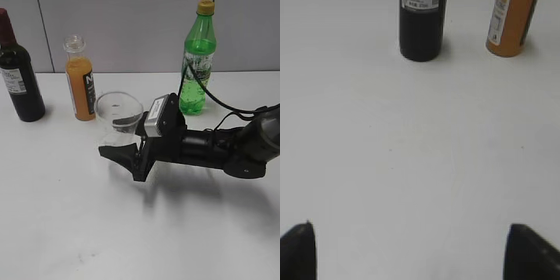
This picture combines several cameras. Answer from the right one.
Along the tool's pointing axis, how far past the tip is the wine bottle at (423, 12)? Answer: Roughly 39.4 cm.
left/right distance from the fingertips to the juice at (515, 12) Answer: Right 13.3 cm.
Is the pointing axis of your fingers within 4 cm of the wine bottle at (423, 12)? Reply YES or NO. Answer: NO.
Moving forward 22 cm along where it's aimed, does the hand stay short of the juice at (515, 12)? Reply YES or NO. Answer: YES.
